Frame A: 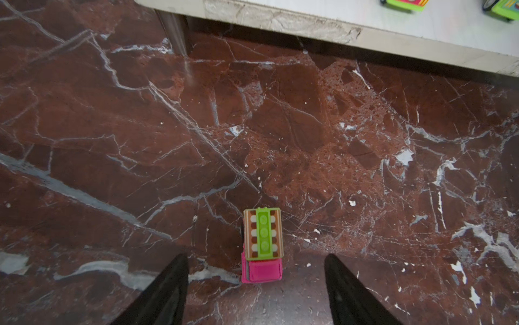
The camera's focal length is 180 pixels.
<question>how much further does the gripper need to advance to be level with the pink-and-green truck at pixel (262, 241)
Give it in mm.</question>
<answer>23 mm.</answer>
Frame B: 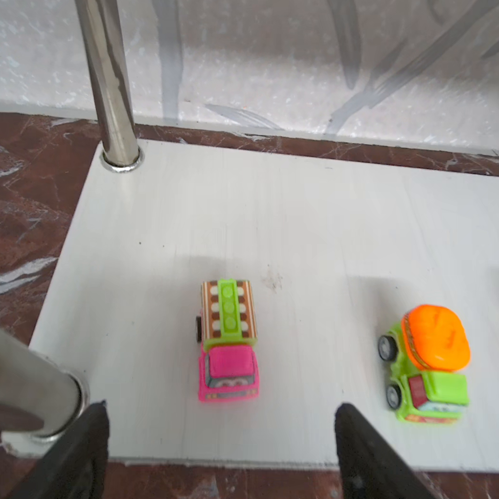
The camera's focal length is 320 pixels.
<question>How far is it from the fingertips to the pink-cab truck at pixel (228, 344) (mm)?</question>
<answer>53 mm.</answer>
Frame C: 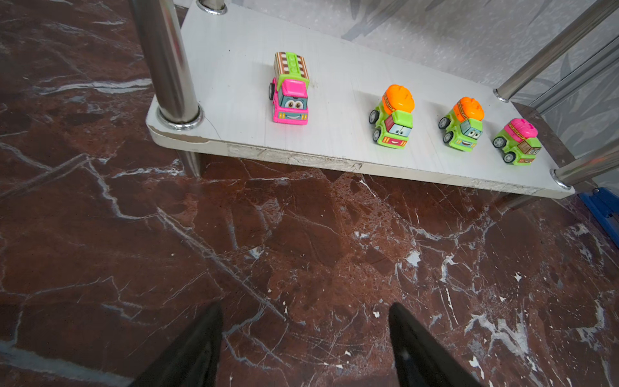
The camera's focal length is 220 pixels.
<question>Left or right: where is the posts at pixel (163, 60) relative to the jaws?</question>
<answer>Left.</answer>
